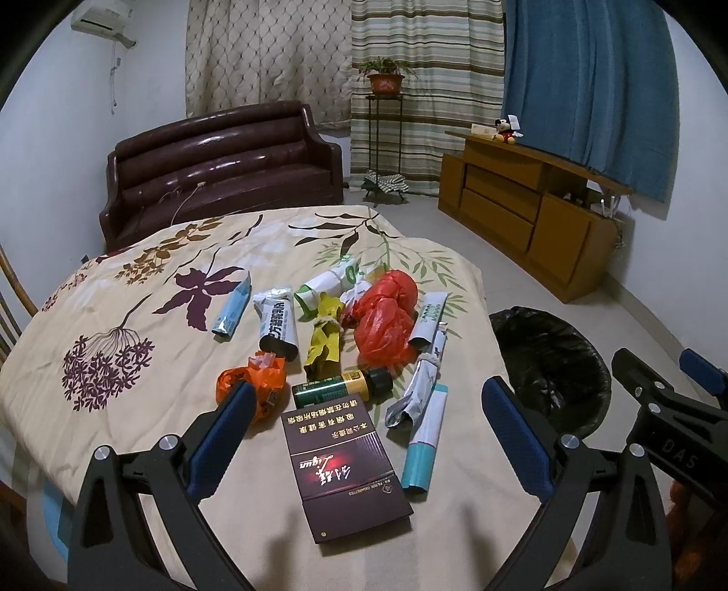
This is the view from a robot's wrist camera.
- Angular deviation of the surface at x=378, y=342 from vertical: 60°
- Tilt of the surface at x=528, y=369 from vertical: 32°
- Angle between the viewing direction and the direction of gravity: 52°
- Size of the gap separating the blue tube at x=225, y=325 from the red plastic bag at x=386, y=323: 11.6 cm
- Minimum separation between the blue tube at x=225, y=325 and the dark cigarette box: 11.6 cm
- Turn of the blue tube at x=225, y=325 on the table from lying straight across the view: 87°
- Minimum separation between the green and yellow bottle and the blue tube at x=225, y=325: 10.4 cm
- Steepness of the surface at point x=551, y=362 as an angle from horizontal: 68°
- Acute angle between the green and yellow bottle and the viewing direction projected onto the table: 77°
